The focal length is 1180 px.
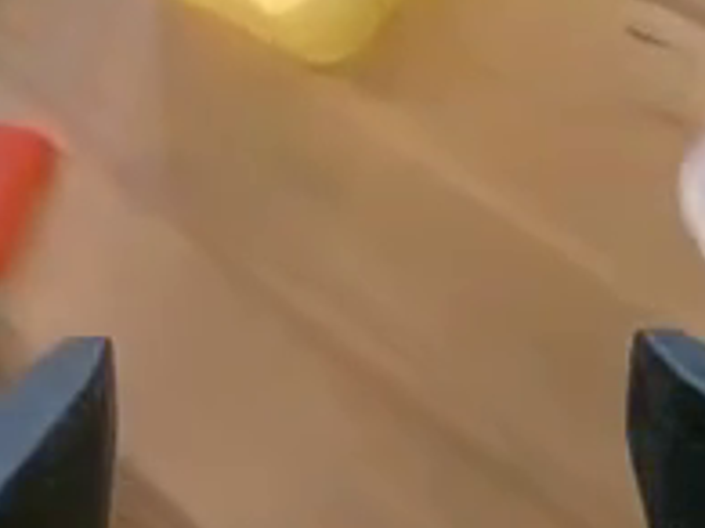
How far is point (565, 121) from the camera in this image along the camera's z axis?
387 millimetres

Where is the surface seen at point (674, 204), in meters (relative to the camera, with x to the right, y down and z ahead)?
(0.096, -0.019, 0.362)

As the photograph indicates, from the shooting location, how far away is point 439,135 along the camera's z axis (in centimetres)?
40.1

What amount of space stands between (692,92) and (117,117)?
21.6cm

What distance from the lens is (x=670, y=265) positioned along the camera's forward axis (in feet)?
1.160

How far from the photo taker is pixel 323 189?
0.408 m

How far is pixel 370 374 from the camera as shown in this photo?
1.218 ft

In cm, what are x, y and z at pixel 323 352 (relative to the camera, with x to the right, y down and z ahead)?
(-1.0, 2.8, 38.0)

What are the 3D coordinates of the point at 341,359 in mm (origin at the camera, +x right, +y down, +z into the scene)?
(-4, 30, 376)

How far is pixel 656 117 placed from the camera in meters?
0.377

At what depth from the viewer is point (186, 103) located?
447mm

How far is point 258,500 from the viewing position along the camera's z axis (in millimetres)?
365

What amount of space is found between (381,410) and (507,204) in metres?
0.078

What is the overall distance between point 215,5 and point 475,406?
0.186m

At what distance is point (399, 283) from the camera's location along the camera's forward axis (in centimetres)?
38.1
